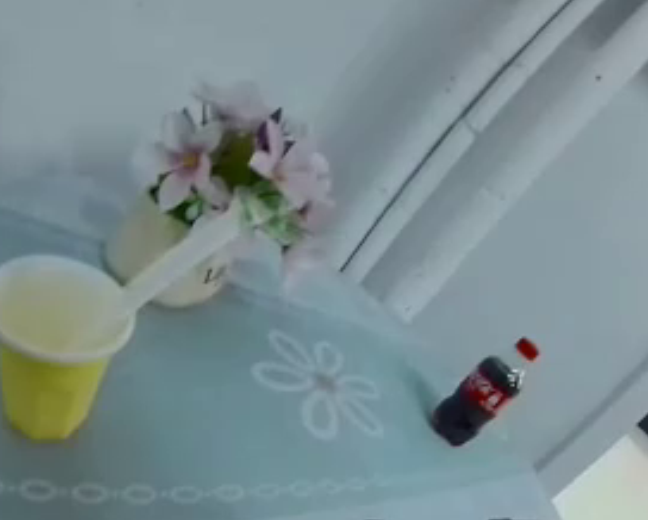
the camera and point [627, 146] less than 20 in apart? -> No.
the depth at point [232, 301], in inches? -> 16.0 in.
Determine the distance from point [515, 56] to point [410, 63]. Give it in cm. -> 26.4 cm.
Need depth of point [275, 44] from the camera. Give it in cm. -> 70.2 cm.
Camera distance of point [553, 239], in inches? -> 29.2 in.
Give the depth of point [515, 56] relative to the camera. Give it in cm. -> 62.7 cm.
